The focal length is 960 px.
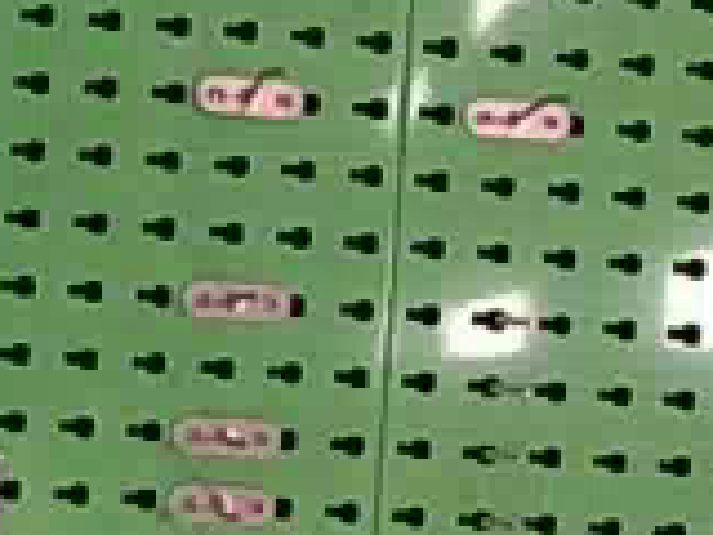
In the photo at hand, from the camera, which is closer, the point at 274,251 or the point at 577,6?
the point at 274,251

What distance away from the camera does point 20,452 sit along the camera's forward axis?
0.665m

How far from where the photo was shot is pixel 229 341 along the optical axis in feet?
2.304

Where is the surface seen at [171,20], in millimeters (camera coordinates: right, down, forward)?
(-138, -181, 719)

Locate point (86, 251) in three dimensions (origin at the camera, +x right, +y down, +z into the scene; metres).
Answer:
(-0.198, -0.012, 0.690)

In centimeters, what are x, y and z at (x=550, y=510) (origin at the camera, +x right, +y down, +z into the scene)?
(14.2, 18.2, 73.2)

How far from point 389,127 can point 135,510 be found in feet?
1.113

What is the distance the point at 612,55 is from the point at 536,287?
18.2 centimetres

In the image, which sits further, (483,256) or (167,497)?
(483,256)

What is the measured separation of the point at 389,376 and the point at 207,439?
143mm

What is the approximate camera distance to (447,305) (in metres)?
0.734

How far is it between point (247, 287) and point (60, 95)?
0.645ft

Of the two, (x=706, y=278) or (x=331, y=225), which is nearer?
(x=331, y=225)

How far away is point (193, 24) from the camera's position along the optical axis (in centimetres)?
72.1

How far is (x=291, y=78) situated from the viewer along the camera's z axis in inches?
28.76

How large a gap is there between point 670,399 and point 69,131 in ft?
1.630

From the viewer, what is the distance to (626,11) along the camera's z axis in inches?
30.71

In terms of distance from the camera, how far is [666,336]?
762mm

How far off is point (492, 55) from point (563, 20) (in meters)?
0.056

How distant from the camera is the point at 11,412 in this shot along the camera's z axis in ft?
2.188

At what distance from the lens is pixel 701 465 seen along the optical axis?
756 millimetres
